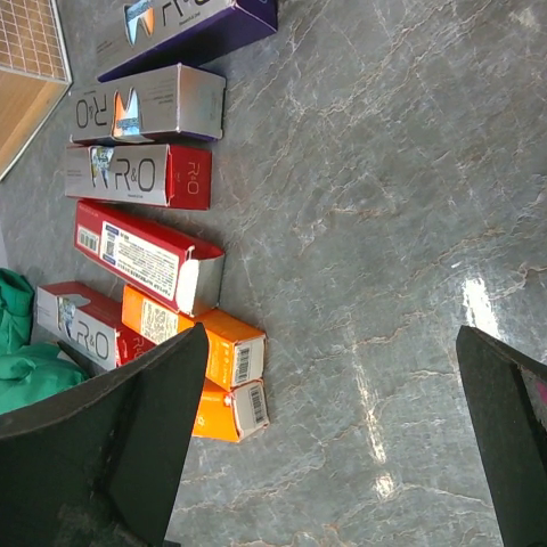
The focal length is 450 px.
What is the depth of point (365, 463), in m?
0.294
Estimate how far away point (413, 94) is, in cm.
25.3
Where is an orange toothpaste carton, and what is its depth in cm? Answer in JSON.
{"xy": [237, 344], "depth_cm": 31.9}
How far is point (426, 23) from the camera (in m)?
0.245
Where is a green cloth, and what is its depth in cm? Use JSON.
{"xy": [24, 375], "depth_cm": 48.7}
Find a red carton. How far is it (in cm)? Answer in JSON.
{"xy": [173, 267], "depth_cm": 34.5}
